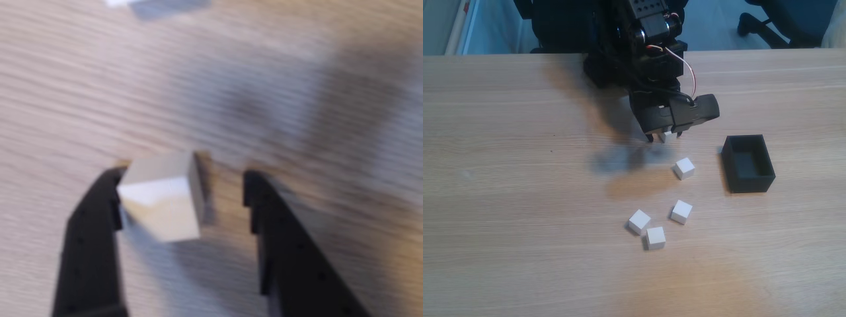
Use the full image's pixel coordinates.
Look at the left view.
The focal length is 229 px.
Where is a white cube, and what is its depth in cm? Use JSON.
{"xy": [166, 195], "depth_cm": 9.4}
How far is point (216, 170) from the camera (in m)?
0.109
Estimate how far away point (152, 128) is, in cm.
10.5
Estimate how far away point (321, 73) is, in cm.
9.7
